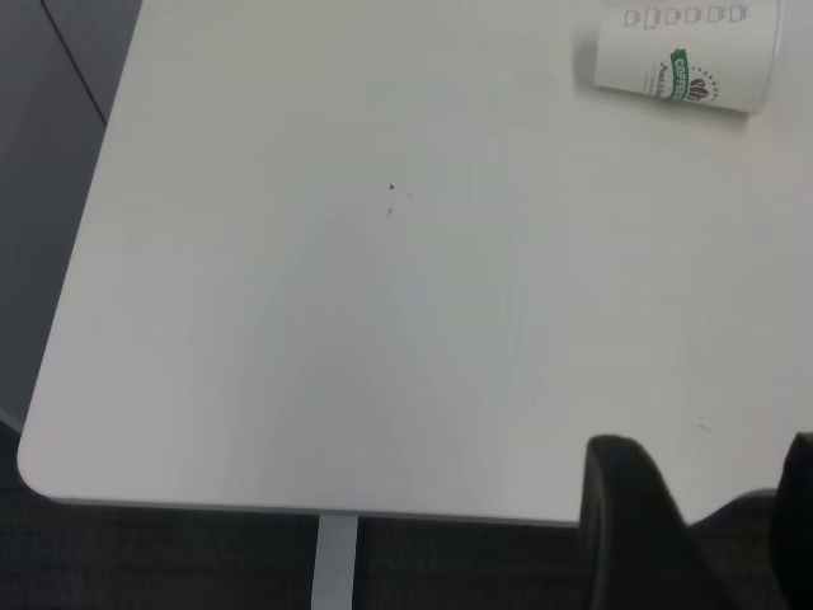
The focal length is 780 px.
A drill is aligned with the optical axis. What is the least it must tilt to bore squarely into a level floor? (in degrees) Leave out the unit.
26
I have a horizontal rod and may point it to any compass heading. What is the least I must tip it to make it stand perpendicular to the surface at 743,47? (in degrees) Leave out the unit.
16
